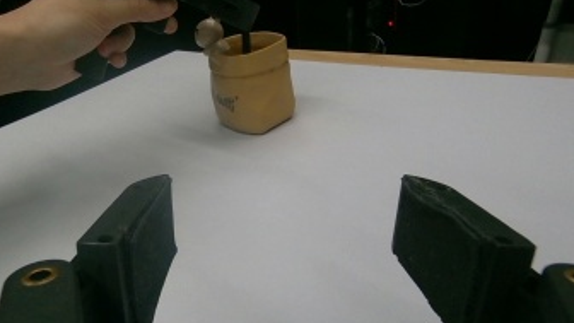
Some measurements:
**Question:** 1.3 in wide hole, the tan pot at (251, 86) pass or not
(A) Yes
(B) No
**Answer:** B

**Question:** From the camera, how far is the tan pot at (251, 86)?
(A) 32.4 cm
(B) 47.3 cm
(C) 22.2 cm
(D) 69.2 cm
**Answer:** A

